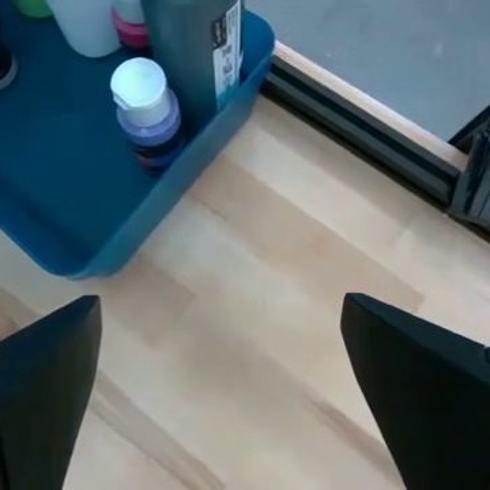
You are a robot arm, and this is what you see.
Query: Is it true that the purple bottle at (149, 113) is anywhere but the left half of the image?
Result: No.
Query: Within the frame, could more equal-width items be lined up side by side to the right of the purple bottle at (149, 113) than to its left?
Result: Yes.
Query: Which vertical line of a 3x3 composition grid lies closer to the tray at (25, 143): right or left?
Result: Left.
